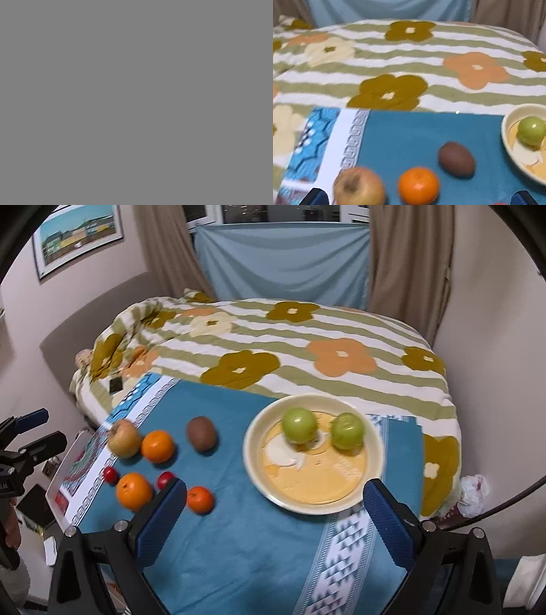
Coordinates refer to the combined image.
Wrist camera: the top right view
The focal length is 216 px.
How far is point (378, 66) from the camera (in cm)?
89.2
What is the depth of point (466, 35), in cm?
108.1
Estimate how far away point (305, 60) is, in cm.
90.6
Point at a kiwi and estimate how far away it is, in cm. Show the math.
Pixel: (456, 159)
Opposite edges: (439, 148), (474, 171)
Apparent size = sqrt((474 - 439)^2 + (171 - 148)^2) = 42 px
True size: about 6.6 cm
Distance = focal length * true size / apparent size = 216 * 6.6 / 42 = 33.9 cm
